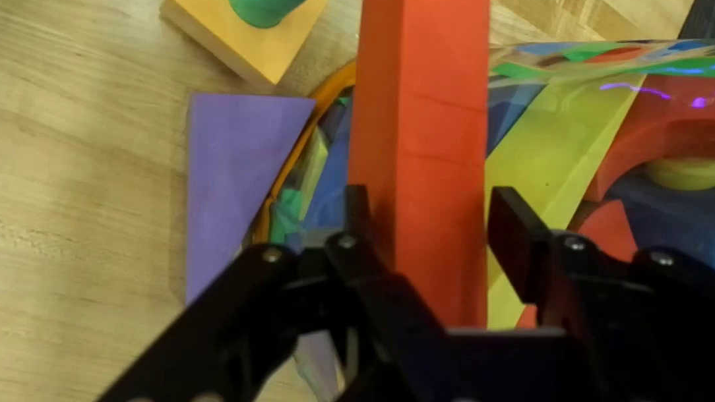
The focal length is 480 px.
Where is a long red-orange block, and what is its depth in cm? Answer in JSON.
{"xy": [422, 57], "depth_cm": 16.5}
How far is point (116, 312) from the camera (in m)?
0.322
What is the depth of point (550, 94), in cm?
23.5
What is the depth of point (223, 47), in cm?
29.0
